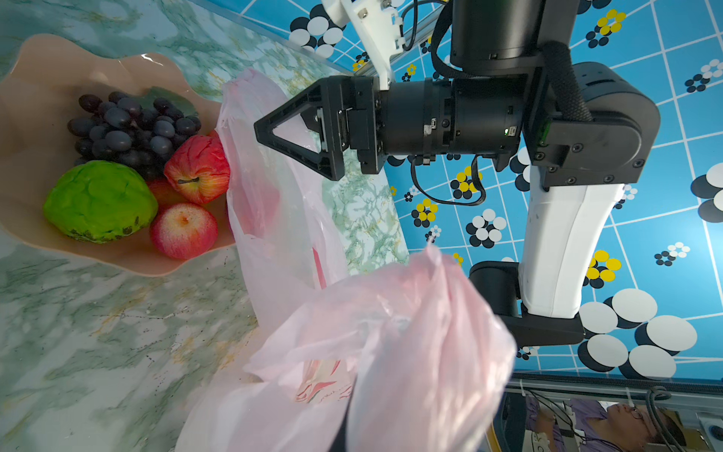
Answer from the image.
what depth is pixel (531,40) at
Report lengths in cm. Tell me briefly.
Around 15.6 cm.
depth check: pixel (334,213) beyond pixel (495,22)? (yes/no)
Yes.
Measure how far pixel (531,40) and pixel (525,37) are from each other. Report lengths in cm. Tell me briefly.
I'd say 0.5 cm.
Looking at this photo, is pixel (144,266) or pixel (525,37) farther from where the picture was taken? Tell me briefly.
That's pixel (144,266).
